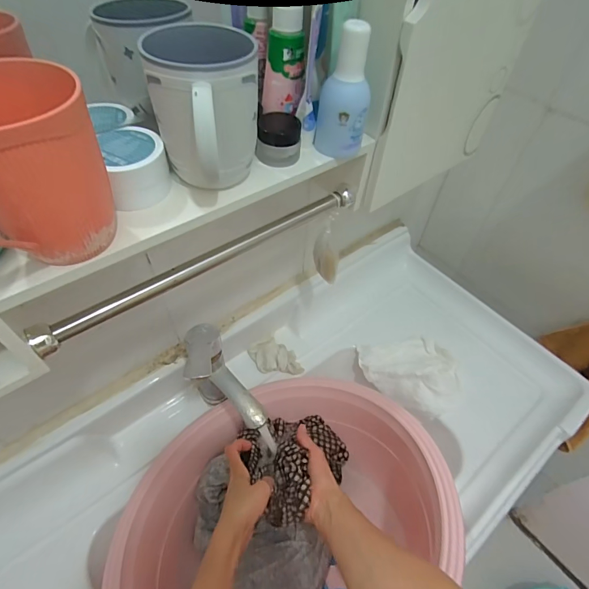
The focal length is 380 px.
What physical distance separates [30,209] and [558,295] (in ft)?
2.899

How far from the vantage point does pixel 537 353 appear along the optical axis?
673 millimetres

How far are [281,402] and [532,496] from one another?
1.044m

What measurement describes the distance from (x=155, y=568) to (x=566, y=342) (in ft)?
2.713

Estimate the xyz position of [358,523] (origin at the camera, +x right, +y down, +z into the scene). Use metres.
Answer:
(0.068, 0.243, 0.399)

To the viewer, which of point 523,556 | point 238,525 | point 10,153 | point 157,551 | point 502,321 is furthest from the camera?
point 523,556

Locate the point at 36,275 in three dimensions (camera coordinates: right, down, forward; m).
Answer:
(-0.186, -0.014, 0.271)

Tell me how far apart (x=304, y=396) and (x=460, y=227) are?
0.553 metres

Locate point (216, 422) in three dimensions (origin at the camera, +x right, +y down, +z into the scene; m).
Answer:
(-0.126, 0.205, 0.602)

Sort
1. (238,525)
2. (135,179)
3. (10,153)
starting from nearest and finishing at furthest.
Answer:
(10,153)
(135,179)
(238,525)

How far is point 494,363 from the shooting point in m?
0.698

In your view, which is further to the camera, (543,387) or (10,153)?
(543,387)

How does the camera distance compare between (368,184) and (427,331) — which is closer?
(368,184)

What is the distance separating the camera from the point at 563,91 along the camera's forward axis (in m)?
0.599

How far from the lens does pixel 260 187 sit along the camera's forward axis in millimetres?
356

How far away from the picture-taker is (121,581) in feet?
1.394

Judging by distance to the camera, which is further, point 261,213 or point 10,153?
point 261,213

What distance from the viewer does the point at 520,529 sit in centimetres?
115.1

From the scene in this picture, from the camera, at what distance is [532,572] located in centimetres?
107.6

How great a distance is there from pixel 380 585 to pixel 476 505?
0.304m

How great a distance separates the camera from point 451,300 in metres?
0.764

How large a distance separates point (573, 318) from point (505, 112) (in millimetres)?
422

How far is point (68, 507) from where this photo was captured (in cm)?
51.6
